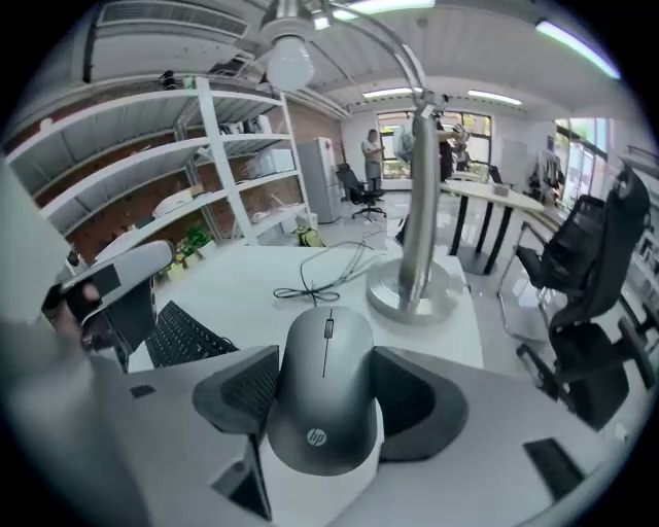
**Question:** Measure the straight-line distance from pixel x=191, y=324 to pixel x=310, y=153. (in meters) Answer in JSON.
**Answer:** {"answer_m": 2.64}

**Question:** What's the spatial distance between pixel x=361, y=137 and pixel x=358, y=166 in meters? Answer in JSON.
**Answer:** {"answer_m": 0.80}

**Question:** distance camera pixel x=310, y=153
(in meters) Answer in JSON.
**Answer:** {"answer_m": 2.08}

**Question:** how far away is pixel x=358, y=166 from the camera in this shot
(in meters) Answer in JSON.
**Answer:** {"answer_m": 3.83}

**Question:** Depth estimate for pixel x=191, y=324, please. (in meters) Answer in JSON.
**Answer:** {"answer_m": 0.22}

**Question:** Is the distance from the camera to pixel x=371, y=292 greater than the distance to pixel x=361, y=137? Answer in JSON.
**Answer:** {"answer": false}

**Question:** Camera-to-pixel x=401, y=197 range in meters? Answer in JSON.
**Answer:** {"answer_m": 3.44}

